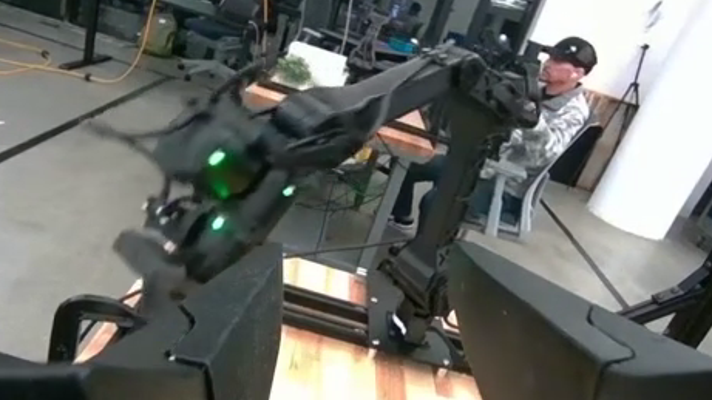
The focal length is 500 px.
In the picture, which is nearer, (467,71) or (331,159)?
(331,159)

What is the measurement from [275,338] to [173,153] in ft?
1.074

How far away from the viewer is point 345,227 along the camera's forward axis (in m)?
2.767

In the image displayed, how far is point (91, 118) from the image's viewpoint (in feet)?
11.042

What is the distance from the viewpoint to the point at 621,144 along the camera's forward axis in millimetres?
4537

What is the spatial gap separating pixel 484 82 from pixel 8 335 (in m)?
1.749

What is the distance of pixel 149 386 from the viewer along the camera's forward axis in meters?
0.043

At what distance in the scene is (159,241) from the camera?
15.57 inches

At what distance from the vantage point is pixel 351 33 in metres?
3.269

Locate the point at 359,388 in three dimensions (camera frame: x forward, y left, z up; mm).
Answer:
(668, -3, -247)

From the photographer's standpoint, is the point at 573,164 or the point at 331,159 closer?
the point at 331,159

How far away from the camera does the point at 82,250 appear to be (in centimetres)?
210.0

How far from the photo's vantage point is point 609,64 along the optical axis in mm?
4819

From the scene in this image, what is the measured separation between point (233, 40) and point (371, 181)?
2.598 meters

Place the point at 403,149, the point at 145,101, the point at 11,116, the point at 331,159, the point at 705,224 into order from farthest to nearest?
the point at 705,224, the point at 145,101, the point at 11,116, the point at 403,149, the point at 331,159

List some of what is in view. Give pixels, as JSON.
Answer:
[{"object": "person", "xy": [550, 99]}]

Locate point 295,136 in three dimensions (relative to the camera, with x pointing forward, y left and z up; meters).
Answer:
(0.433, 0.053, 0.055)

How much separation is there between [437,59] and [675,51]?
4479 millimetres
